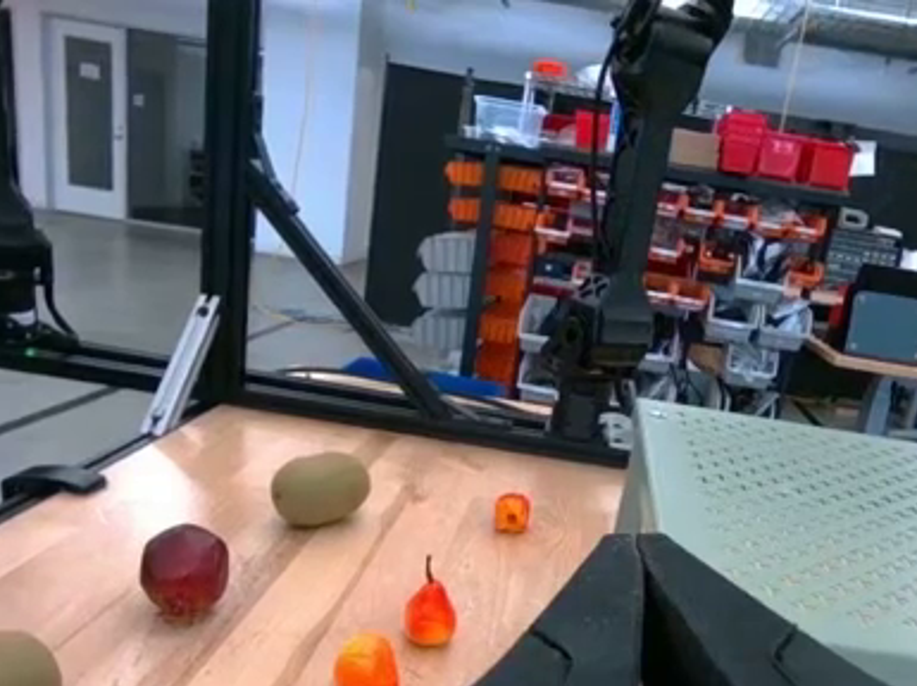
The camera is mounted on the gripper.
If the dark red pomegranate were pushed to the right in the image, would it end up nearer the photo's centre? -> yes
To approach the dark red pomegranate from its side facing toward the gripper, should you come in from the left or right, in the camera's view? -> right
